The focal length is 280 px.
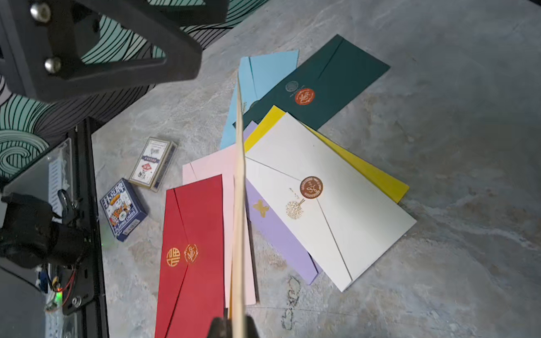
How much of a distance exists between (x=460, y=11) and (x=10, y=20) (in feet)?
1.64

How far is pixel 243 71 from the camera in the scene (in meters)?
0.52

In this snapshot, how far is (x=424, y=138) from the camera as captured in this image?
36.7cm

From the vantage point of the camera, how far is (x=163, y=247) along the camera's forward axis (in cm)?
41.1

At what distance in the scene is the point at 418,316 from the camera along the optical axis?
302 millimetres

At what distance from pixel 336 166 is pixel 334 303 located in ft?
0.51

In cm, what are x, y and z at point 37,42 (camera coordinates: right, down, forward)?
(-9.9, -5.0, 10.5)

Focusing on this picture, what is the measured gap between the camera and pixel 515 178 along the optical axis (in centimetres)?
32.7

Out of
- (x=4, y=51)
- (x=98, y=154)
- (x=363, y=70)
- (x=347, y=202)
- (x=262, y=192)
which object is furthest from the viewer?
(x=98, y=154)

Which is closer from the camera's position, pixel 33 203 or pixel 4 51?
pixel 4 51

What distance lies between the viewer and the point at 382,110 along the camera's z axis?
39.7 centimetres

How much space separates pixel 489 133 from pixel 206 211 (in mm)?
355

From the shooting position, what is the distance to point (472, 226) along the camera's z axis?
320 mm

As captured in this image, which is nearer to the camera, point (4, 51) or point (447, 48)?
point (4, 51)

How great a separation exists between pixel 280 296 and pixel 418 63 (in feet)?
1.10

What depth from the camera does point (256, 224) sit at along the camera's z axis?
1.257ft

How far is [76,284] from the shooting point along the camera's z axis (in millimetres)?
419

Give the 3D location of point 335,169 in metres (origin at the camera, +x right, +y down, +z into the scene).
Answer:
(0.081, 0.001, 0.381)

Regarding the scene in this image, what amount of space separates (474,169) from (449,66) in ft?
0.43

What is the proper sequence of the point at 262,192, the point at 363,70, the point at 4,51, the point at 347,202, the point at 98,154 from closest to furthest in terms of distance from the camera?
the point at 4,51 < the point at 347,202 < the point at 262,192 < the point at 363,70 < the point at 98,154

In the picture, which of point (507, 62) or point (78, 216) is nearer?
point (507, 62)

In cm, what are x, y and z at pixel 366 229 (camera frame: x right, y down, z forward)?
(10.7, 6.5, 34.3)

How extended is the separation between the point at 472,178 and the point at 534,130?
0.248ft
